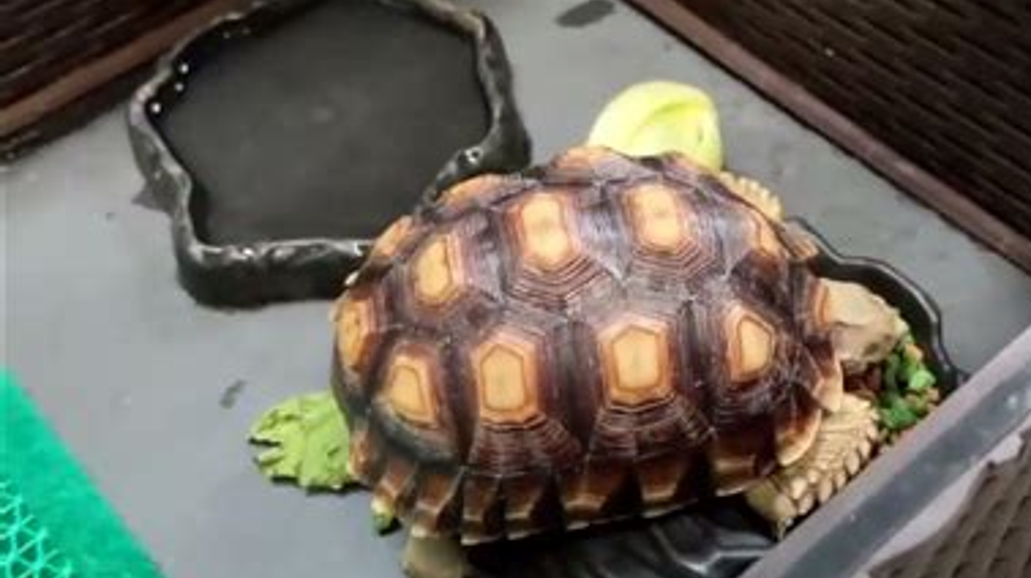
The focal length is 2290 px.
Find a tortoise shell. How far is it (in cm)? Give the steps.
Location: (579, 350)
Edges: (334, 388), (825, 306)
Size in pixels = sqrt((825 - 334)^2 + (388 - 306)^2) = 498 px
True size ≈ 19.0 cm
Distance from the camera = focal length * true size / size in pixels = 2290 * 19.0 / 498 = 87.4 cm
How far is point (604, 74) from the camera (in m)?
1.121
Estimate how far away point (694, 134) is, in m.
1.045
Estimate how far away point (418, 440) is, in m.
0.875
